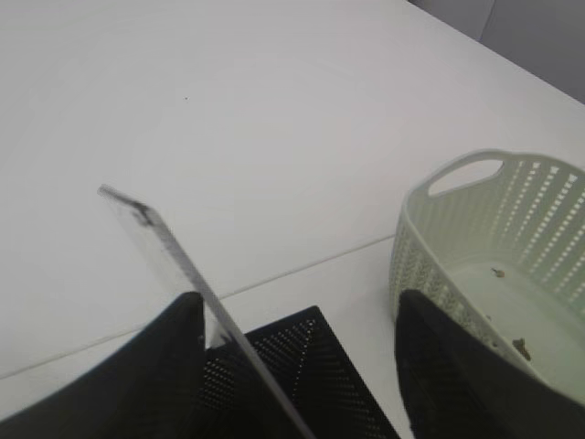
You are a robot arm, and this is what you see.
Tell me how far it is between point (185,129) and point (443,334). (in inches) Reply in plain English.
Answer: A string stretched from point (185,129) to point (443,334) would measure 15.4 inches.
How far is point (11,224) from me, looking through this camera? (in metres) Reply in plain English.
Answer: The camera sees point (11,224) at a depth of 0.334 metres.
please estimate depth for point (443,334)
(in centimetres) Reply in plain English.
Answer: From where the picture was taken, point (443,334) is about 9.3 centimetres away.
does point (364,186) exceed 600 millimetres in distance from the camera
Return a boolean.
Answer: False
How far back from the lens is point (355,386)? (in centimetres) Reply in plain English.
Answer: Point (355,386) sits 15.8 centimetres from the camera.
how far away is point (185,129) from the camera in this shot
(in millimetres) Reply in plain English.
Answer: Point (185,129) is at a depth of 446 millimetres.
